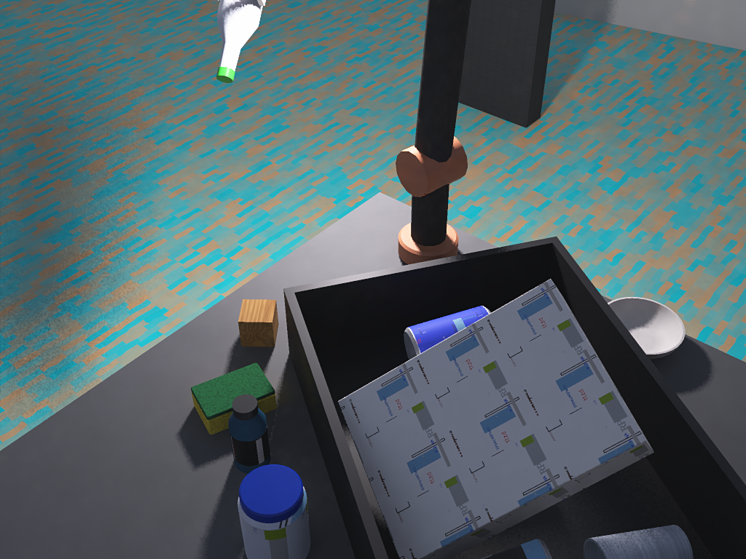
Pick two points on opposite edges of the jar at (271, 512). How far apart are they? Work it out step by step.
True span ≈ 7.2 cm
Edges: (240, 515), (307, 509)
Span in pixels = √((307 − 240)² + (515 − 509)²) = 67 px
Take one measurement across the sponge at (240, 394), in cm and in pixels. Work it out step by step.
True span ≈ 10.0 cm
Edges: (197, 412), (270, 383)
Span in pixels = √((270 − 197)² + (412 − 383)²) = 79 px
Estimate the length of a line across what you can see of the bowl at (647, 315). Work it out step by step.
True span ≈ 10.1 cm
Edges: (633, 297), (674, 350)
Span in pixels = √((674 − 633)² + (350 − 297)²) = 67 px
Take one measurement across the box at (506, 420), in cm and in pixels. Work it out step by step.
True span ≈ 28.7 cm
Edges: (375, 496), (603, 365)
Span in pixels = √((603 − 375)² + (496 − 365)²) = 263 px
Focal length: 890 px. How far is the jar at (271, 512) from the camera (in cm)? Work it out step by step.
Distance = focal length × true span / span in pixels = 890 × 7.2 / 67 = 95.6 cm
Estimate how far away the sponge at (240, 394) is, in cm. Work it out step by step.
Distance = focal length × true span / span in pixels = 890 × 10.0 / 79 = 112.7 cm
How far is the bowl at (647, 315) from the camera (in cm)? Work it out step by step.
Distance = focal length × true span / span in pixels = 890 × 10.1 / 67 = 134.2 cm
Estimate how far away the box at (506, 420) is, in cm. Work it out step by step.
Distance = focal length × true span / span in pixels = 890 × 28.7 / 263 = 97.1 cm
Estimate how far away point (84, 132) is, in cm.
292.3
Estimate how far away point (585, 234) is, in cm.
248.2
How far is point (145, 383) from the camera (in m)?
1.220
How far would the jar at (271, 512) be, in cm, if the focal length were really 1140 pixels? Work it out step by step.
Distance = focal length × true span / span in pixels = 1140 × 7.2 / 67 = 122.5 cm
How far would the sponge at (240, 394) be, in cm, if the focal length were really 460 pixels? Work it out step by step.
Distance = focal length × true span / span in pixels = 460 × 10.0 / 79 = 58.2 cm
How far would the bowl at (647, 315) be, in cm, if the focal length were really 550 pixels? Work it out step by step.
Distance = focal length × true span / span in pixels = 550 × 10.1 / 67 = 82.9 cm
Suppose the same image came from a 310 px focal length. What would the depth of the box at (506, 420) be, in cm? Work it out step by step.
Distance = focal length × true span / span in pixels = 310 × 28.7 / 263 = 33.8 cm
